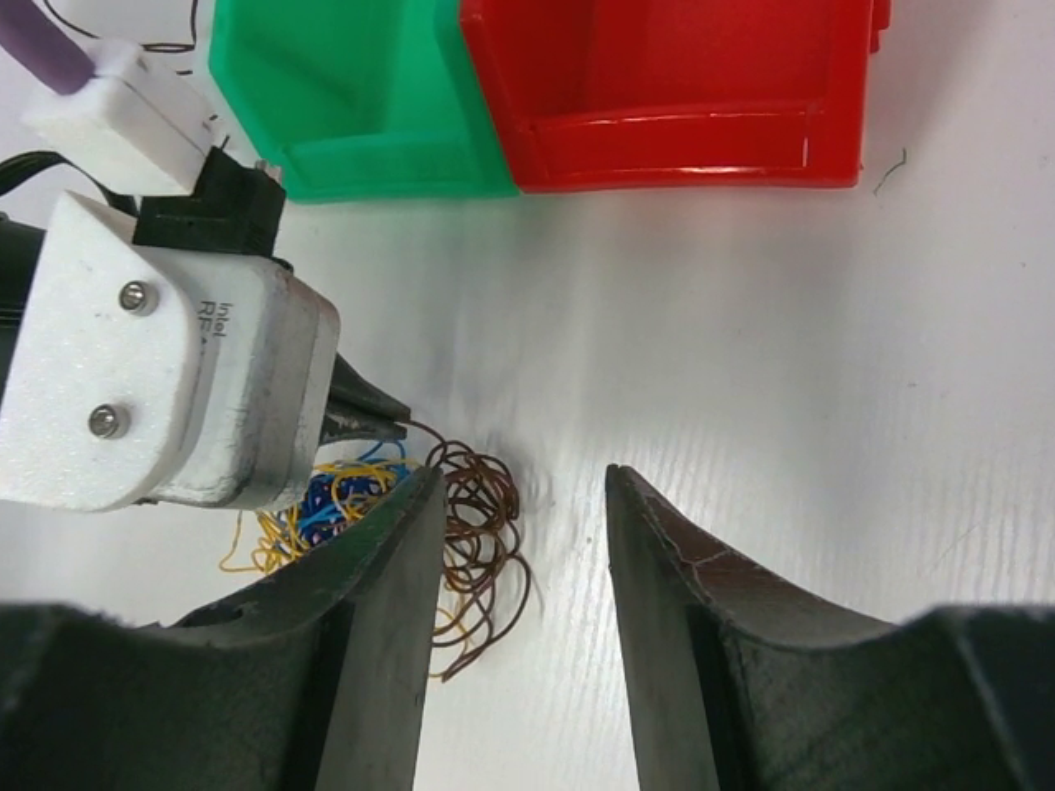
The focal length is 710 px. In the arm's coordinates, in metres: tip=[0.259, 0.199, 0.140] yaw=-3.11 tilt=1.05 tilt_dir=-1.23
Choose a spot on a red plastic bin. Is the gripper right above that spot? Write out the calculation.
Red plastic bin: at (675, 66)
Where the gripper would land: (692, 468)
Error right in the picture ≈ -0.002 m
Error up in the picture ≈ 0.155 m
Picture right, in the arm's axes = (cos(yaw), sin(yaw)) = (cos(-3.11), sin(-3.11)) = (-1.000, -0.032)
Picture up, in the arm's axes = (-sin(yaw), cos(yaw)) = (0.032, -1.000)
Move = error right × picture right + error up × picture up = -0.002 × (-1.000, -0.032) + 0.155 × (0.032, -1.000) = (0.007, -0.155) m
New position = tip + move = (0.259, 0.199) + (0.007, -0.155) = (0.266, 0.044) m
Length of the move = √(0.007² + (-0.155)²) = 0.155 m
Lined up (within 0.02 m)? 0.155 ≥ 0.02, so no
